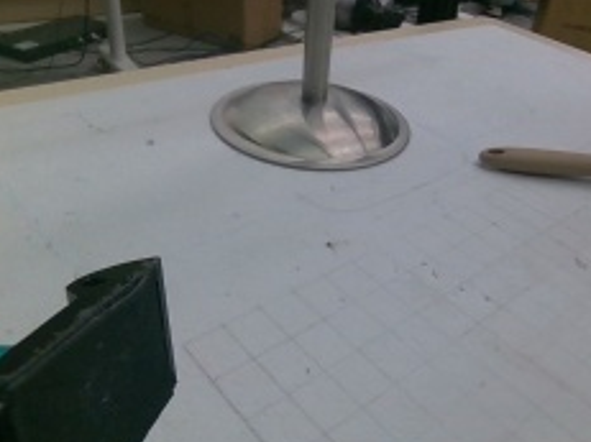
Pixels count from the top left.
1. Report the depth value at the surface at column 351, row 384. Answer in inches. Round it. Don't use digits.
Nine inches
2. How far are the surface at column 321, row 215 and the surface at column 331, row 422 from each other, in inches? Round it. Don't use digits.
Six inches
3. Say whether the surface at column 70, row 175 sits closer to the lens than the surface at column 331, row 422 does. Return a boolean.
False
